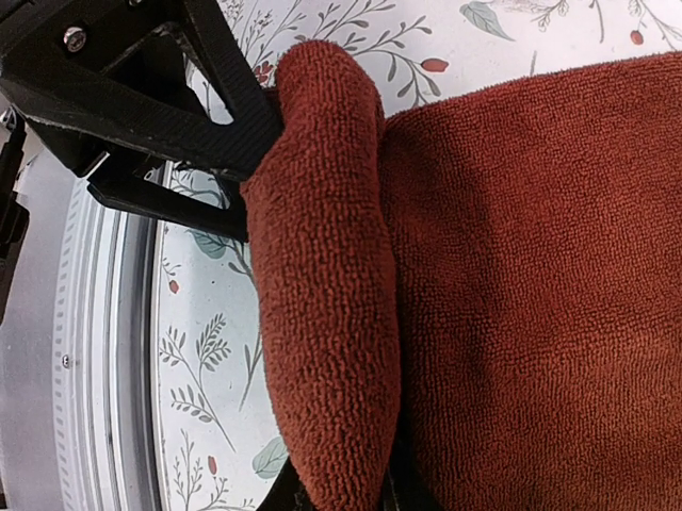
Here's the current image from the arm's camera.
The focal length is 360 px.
Check: the spot at pixel (116, 20) nearer than 0.029 meters to camera? Answer in JSON.
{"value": false}

Is the spot at pixel (99, 233) nearer to the camera than the spot at pixel (609, 380), or the other way round? Answer in JSON.
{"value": "spot at pixel (609, 380)"}

how far the spot at pixel (609, 380) from the spot at pixel (116, 20)
I need it in m. Answer in JSON.
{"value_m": 0.161}

